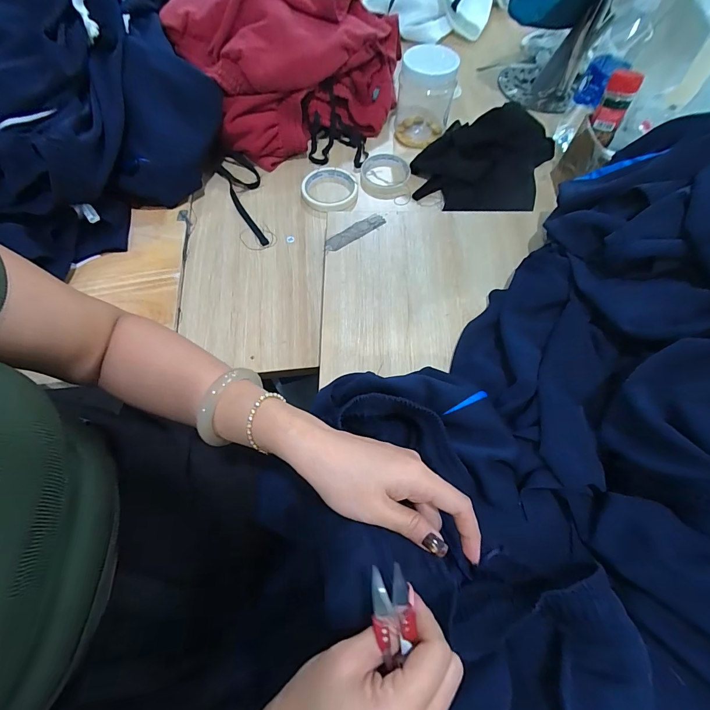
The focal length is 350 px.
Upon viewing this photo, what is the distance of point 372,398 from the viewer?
0.326m

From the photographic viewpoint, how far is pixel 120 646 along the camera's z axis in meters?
0.268

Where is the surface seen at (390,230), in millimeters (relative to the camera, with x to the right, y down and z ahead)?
(53, -185, 525)

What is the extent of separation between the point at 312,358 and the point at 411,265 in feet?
0.617

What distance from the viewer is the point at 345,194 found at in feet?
1.951

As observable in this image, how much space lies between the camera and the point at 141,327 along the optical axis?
32.3 cm

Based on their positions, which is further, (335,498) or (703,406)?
(703,406)

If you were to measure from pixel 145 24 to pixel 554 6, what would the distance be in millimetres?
670

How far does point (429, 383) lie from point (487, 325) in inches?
5.25

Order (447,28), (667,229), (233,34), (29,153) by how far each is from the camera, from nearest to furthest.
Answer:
1. (667,229)
2. (29,153)
3. (233,34)
4. (447,28)

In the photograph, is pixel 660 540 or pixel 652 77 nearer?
pixel 660 540

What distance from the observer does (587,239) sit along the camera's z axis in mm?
411

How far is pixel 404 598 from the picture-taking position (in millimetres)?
213

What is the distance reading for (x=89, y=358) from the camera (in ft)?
0.933

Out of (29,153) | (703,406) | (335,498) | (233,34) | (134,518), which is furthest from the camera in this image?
(233,34)

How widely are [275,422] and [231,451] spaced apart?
0.170 meters

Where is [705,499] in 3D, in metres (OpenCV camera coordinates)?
(0.265, 0.109, 0.269)

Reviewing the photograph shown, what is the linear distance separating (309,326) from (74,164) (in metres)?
0.389

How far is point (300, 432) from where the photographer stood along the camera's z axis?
0.258 metres

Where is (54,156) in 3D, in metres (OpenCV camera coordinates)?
(-0.399, -0.263, 0.471)

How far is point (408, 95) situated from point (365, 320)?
0.417 m

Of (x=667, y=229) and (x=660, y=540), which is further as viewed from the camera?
(x=667, y=229)

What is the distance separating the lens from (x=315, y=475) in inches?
9.96
